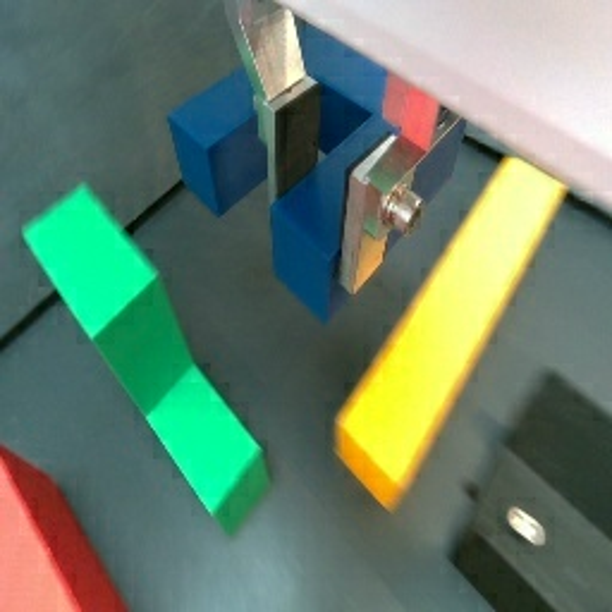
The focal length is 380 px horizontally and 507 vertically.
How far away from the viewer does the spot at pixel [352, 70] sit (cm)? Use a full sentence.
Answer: Measured from the camera, the spot at pixel [352, 70] is 21 cm away.
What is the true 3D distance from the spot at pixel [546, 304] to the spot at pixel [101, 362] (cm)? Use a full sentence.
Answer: The spot at pixel [101, 362] lies at a distance from the spot at pixel [546, 304] of about 30 cm.
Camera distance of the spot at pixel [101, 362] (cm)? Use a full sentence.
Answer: The spot at pixel [101, 362] has a depth from the camera of 25 cm.
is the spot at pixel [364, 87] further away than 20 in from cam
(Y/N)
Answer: N.
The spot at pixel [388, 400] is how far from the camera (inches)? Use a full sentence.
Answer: From where the picture was taken, the spot at pixel [388, 400] is about 7 in away.
